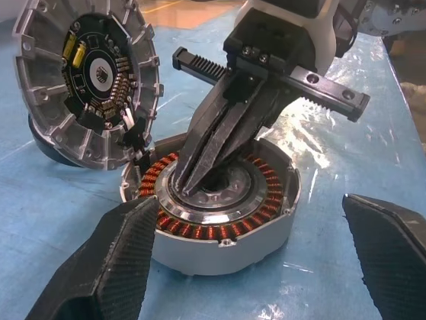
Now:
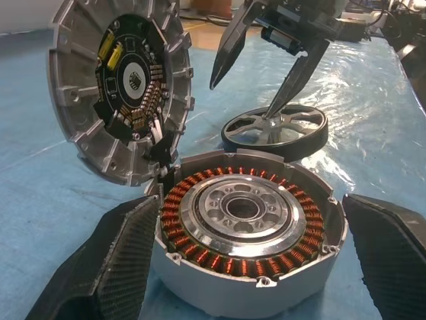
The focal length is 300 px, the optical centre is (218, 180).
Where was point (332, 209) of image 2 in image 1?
[291, 177]
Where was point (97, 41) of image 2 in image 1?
[60, 43]
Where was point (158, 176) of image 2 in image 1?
[134, 160]
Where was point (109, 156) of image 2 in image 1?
[84, 145]
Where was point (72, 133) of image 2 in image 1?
[46, 127]
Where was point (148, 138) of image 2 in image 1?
[120, 126]
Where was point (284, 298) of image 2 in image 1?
[247, 256]
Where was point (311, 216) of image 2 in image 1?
[272, 185]
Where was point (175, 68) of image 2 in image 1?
[141, 58]
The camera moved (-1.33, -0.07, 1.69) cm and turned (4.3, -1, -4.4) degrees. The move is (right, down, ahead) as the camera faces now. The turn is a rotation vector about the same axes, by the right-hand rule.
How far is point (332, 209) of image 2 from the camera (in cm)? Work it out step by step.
Match in image 1: (291, 177)
Lens distortion: small
Corrected for the turn = (291, 177) rotated by (-4.3, 1, 4.4) degrees = (296, 205)
Shift in x = 296 − 332 = -36 px
Pixels from centre = 296 − 218 = 78 px
Depth = (focal length × move right − pixels from centre × move ahead) / shift = (300 × (-1.33) − 78 × 1.69) / (-36) = (-399 − 131.82) / (-36) = -530.82 / (-36) = 14.7 cm
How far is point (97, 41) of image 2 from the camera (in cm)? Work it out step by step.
Match in image 1: (60, 43)
Lens distortion: small
Corrected for the turn = (60, 43) rotated by (-4.3, 1, 4.4) degrees = (81, 59)
Shift in y = 59 − 41 = 18 px
Pixels from centre = 59 − 180 = -121 px
Depth = (focal length × move down − pixels from centre × move ahead) / shift = (300 × (-0.07) − (-121) × 1.69) / 18 = (-21 − (-204.49)) / 18 = 183.49 / 18 = 10.2 cm
